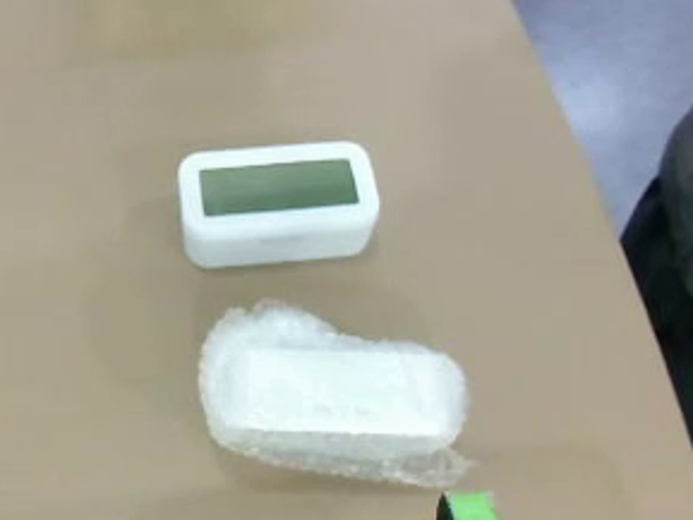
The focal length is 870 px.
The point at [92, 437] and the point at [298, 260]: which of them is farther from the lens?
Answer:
point at [298, 260]
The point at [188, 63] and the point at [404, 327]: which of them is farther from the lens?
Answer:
point at [188, 63]
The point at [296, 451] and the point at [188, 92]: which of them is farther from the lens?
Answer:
point at [188, 92]
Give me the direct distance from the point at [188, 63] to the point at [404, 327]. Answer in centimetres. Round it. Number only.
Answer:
29
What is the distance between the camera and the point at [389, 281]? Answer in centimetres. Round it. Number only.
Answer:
63
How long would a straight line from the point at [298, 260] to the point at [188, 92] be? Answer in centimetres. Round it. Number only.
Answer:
18
